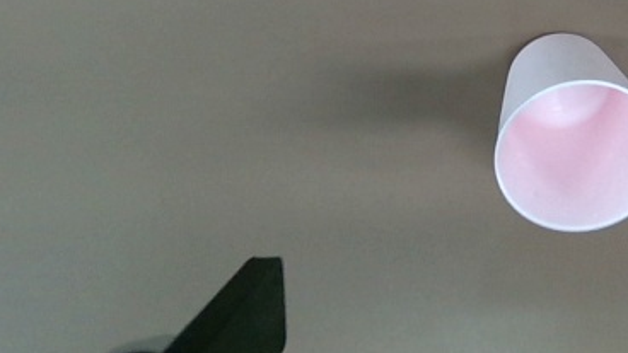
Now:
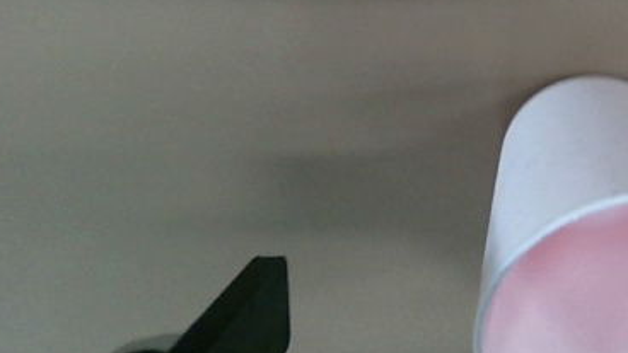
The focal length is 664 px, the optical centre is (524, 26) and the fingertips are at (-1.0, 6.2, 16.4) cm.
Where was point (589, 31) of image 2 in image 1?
[560, 5]
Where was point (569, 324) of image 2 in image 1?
[546, 172]
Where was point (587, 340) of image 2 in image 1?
[556, 180]
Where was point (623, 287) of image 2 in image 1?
[579, 156]
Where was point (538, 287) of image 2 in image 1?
[526, 147]
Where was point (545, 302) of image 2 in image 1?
[530, 156]
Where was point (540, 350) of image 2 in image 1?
[527, 179]
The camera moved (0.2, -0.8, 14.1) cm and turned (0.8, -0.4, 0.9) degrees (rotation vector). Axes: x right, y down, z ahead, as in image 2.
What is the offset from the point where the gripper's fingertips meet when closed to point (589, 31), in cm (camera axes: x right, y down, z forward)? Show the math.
Match in image 1: (560, 5)
Lens distortion: small, but the shift is too small to rely on once the turn is undone
Estimated depth ≈ 21.0 cm
Right of the camera = (x - centre x) × depth / focal length = (589 - 524) × 21.0 / 664 = 2.1 cm
Down from the camera = (y - centre y) × depth / focal length = (31 - 26) × 21.0 / 664 = 0.2 cm
From the fingertips = (right, down, depth) - fingertips = (2.1, 0.2, 21.0) - (-1.0, 6.2, 16.4) = (3.1, -6.0, 4.6) cm
Would the fingertips close on that exact spot? no
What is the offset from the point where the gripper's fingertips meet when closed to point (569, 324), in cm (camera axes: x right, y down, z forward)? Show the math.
Match in image 1: (546, 172)
Lens distortion: small
Corrected for the turn = (546, 172) rotated by (-0.8, 0.4, -0.9) degrees = (553, 181)
Parallax in y = 181 - 324 = -143 px
Pixels from centre = 181 - 26 = 155 px
Depth = (focal length × move down - pixels from centre × move ahead) / parallax = (664 × (-0.8) - 155 × 14.1) / (-143) = (-531.2 - 2185.5) / (-143) = -2716.7 / (-143) = 19.0 cm
Right of the camera = (x - centre x) × depth / focal length = (569 - 524) × 19.0 / 664 = 1.3 cm
Down from the camera = (y - centre y) × depth / focal length = (324 - 26) × 19.0 / 664 = 8.5 cm
From the fingertips = (right, down, depth) - fingertips = (1.3, 8.5, 19.0) - (-1.0, 6.2, 16.4) = (2.3, 2.3, 2.6) cm
Would the fingertips close on that exact spot? no
